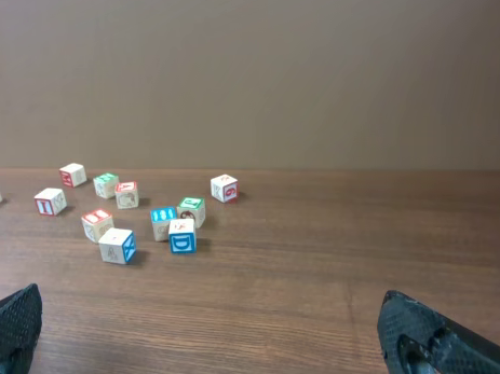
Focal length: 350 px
If the image were rotated 180 degrees, which side of the red-faced cube near (97, 221) would the blue-faced cube near (181, 229) be on, right or left? Answer in JSON.
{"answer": "left"}
Someone meant to say 'the left one' of the red-faced cube near (97, 221) and the blue-faced cube near (181, 229), as the camera sees them, but said 'the right one' by mistake. Which did they intend, the blue-faced cube near (181, 229) or the red-faced cube near (97, 221)? Answer in JSON.
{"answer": "the red-faced cube"}
